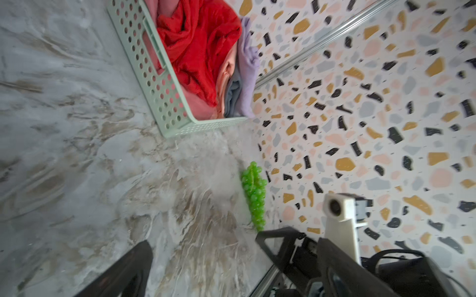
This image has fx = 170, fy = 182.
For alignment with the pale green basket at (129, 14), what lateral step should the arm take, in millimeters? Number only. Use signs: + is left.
162
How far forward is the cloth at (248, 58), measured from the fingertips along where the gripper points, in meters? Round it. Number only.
0.32
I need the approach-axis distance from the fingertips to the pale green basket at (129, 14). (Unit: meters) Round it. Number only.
0.27
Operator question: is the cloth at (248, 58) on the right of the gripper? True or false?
True
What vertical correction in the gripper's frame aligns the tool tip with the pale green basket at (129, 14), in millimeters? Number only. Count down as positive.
-156
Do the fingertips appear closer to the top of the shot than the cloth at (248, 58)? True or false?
False
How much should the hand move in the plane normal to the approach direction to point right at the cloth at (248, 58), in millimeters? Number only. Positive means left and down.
(-33, -102)
